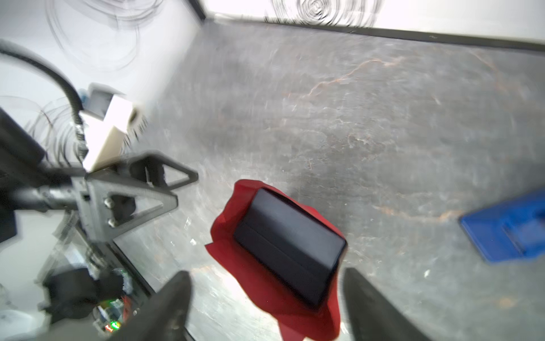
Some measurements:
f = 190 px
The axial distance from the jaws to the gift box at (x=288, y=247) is 10.8 cm.
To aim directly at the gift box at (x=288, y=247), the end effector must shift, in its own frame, down.
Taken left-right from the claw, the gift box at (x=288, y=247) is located 2.5 cm to the right.
